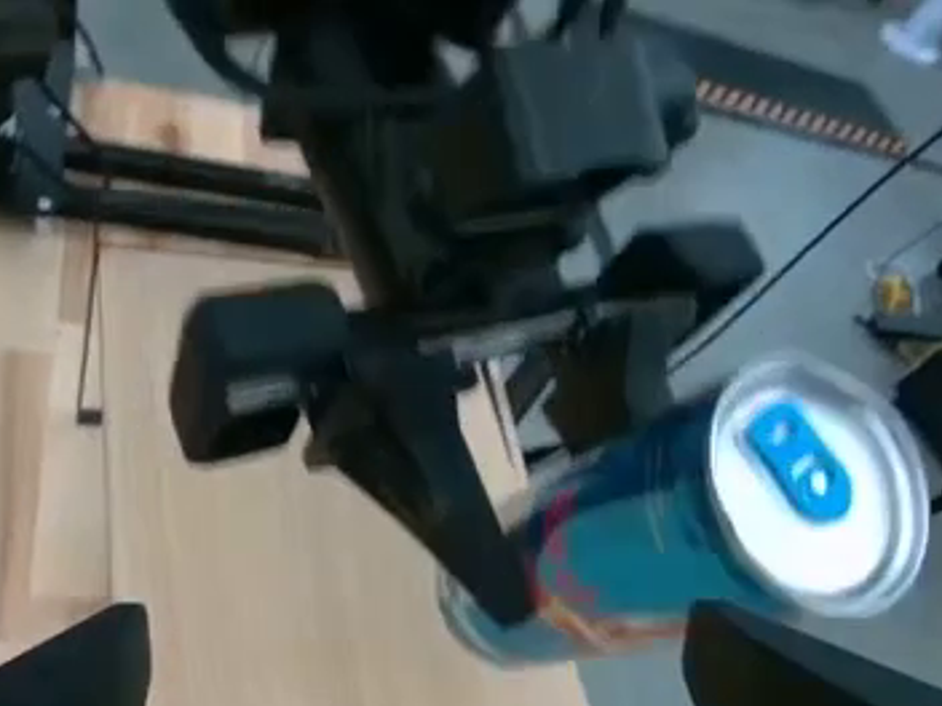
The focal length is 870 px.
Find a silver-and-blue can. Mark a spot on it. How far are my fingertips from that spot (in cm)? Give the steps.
Where the fingertips would meet: at (430, 633), depth ≈ 10.9 cm
Silver-and-blue can: at (756, 506), depth ≈ 16.7 cm
Forward = object depth − fingertip depth = 16.7 − 10.9 = 5.8 cm
Right of the fingertips ≈ 6.8 cm
Down from the fingertips ≈ -1.4 cm
Straight-line distance = √(forward² + right² + down²) = √(5.8² + 6.8² + (-1.4)²) = 9.0 cm
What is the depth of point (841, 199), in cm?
283.5
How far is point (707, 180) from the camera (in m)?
2.614
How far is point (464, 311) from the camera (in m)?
0.254
